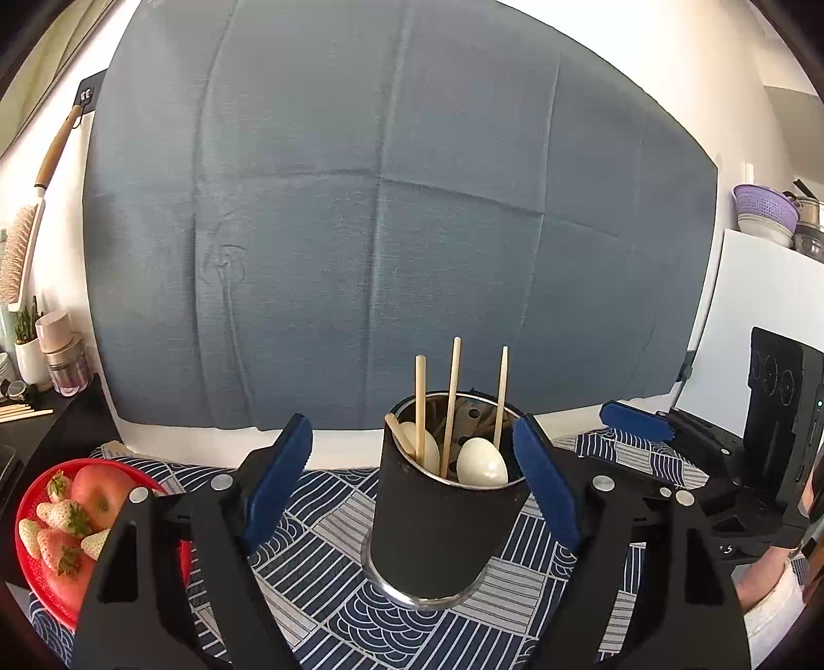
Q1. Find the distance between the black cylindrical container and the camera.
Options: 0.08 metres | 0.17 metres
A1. 0.17 metres

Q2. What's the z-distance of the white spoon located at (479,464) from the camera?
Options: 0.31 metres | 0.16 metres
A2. 0.16 metres

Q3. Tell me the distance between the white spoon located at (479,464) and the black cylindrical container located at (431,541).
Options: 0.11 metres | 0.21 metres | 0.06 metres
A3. 0.06 metres

